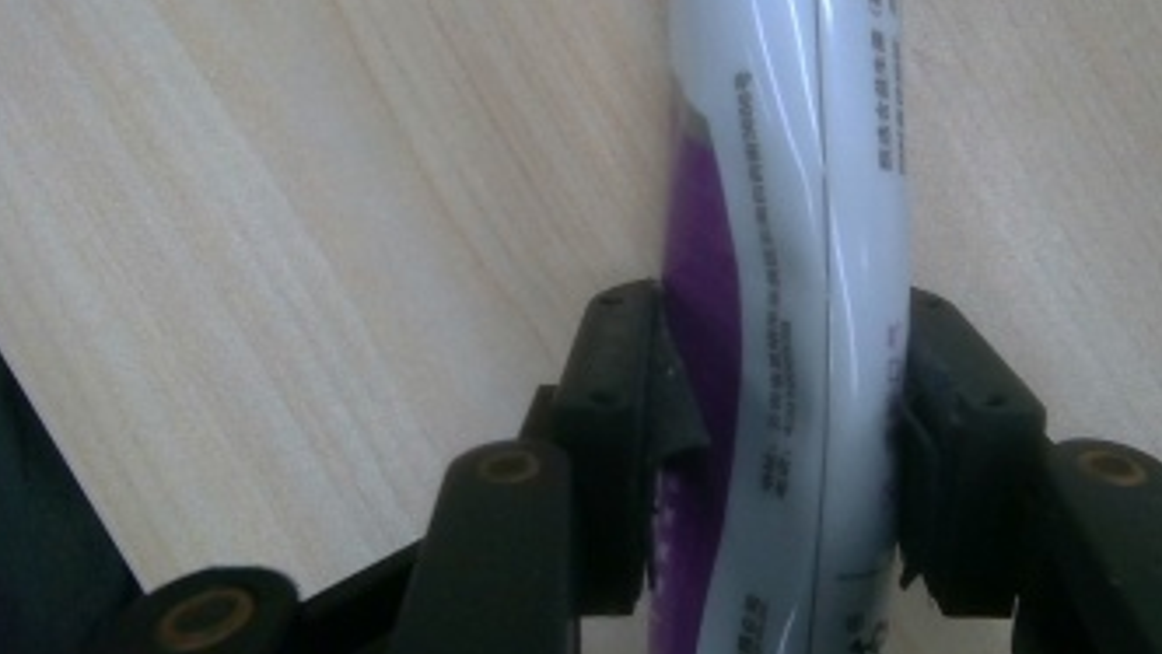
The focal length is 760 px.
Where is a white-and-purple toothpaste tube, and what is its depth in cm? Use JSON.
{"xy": [789, 236], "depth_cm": 7.8}
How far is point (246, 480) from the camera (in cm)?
11.9
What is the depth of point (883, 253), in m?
0.08
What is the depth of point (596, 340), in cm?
8.1
